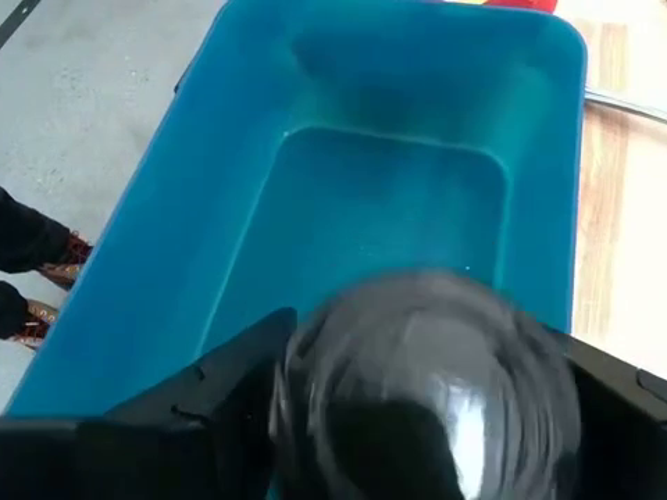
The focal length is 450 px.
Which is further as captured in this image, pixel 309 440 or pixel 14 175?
pixel 14 175

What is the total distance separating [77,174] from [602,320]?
1.42m

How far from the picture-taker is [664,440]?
0.05m

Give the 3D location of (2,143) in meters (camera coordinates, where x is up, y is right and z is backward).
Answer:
(0.315, -0.979, -1.383)

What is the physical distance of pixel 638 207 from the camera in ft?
0.60

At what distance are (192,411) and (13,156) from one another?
63.43 inches

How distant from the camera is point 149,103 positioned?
1392mm

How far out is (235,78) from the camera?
17.8 centimetres

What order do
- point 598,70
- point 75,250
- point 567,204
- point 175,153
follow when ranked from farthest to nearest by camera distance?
point 75,250 > point 598,70 > point 175,153 > point 567,204

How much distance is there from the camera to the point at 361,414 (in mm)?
63

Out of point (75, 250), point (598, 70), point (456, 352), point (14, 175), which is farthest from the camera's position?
point (14, 175)

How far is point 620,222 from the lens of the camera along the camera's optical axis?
18.2 centimetres

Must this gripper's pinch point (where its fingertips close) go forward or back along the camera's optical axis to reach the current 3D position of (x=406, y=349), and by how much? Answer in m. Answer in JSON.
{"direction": "back", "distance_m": 0.043}

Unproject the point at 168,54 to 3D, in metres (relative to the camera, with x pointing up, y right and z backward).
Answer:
(0.627, -0.526, -1.475)

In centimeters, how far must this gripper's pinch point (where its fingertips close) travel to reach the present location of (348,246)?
8.6

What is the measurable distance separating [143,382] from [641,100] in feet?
0.81

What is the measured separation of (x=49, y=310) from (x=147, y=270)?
3.549ft

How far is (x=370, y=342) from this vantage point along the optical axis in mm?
68

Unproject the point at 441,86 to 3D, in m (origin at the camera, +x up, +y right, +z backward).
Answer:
(0.067, 0.044, -0.183)

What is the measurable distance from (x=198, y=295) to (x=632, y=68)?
23.3 centimetres

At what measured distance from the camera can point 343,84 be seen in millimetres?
195

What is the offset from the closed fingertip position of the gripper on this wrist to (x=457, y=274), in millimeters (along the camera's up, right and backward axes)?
(9, 34, -73)

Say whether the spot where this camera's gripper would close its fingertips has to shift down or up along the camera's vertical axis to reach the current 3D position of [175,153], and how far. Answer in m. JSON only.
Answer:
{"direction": "up", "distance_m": 0.051}

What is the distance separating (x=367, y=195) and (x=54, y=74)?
1.66 m

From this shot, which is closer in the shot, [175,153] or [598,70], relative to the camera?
[175,153]

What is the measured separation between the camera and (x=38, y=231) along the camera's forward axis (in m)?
1.04

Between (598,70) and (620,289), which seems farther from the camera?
(598,70)
